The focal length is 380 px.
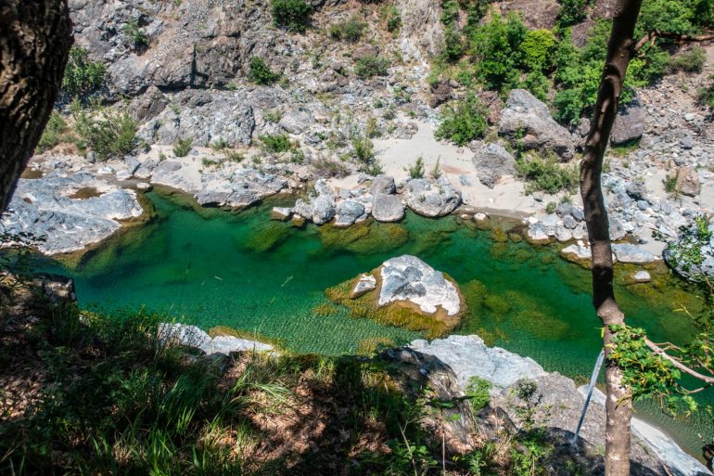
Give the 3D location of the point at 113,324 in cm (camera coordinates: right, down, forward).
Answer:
(-287, 102, 449)

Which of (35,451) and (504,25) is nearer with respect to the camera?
(35,451)

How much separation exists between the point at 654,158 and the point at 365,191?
11554 millimetres

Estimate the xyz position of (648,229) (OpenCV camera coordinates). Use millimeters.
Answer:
(9673, -277, 12656)

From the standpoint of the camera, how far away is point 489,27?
747 inches

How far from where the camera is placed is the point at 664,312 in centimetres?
1004

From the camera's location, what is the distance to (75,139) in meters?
17.3

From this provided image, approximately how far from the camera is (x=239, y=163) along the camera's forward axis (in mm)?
16438

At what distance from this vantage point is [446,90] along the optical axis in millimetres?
19172

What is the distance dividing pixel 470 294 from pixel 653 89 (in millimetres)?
13834

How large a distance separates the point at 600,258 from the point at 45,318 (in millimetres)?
5696

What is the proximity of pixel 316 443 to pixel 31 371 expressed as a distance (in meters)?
2.60

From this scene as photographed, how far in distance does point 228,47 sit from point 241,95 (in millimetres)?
3129

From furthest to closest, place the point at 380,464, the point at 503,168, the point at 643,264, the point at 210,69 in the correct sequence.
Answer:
the point at 210,69, the point at 503,168, the point at 643,264, the point at 380,464

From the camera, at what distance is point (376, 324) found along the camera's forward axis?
32.2 feet

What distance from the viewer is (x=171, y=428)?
9.98 ft

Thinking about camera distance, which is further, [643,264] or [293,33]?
[293,33]

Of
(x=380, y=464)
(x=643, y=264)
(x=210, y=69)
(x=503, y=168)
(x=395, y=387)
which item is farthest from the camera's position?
(x=210, y=69)

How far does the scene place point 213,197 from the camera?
14.6m

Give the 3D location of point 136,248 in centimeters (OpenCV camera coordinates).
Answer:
(-715, 33, 1239)

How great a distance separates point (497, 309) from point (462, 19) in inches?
696

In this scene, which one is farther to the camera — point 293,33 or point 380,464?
point 293,33

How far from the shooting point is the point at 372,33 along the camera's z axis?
22.5 m
